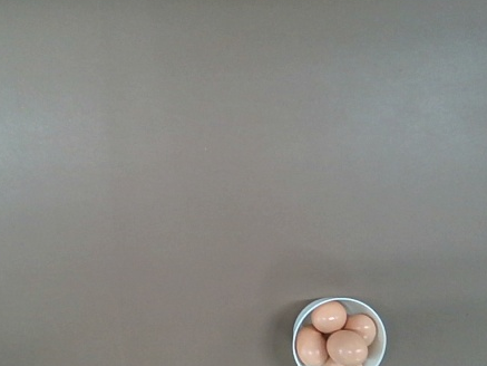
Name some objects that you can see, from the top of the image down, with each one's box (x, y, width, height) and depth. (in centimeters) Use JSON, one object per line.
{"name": "brown egg", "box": [311, 301, 36, 33], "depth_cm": 53.6}
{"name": "brown egg", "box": [344, 314, 33, 32], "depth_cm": 54.3}

